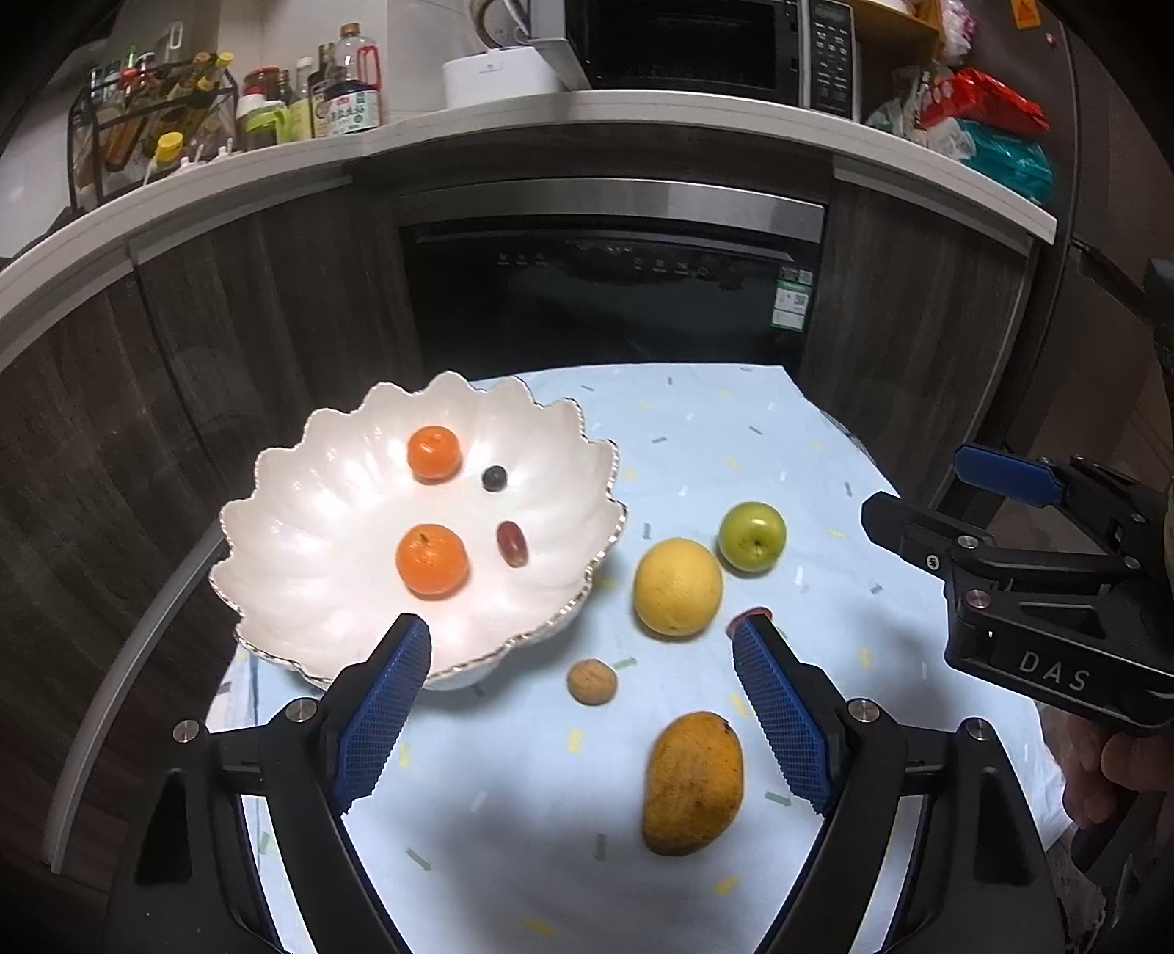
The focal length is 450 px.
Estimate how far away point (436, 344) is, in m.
0.678
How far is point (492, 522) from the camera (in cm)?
33.3
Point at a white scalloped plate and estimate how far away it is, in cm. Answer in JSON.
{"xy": [312, 581], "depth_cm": 28.0}
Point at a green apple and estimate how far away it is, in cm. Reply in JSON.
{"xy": [752, 538], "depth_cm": 28.0}
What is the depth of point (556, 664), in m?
0.255
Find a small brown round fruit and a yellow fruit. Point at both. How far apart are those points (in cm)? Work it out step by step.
Small brown round fruit: at (593, 680), depth ≈ 22.7 cm
Yellow fruit: at (679, 574), depth ≈ 24.4 cm
Offset in the image plane ≈ 7.2 cm
Depth offset = 24.4 - 22.7 = 1.7 cm
Distance = √(offset in the image plane² + depth offset²) = √(7.2² + 1.7²) = 7.4 cm
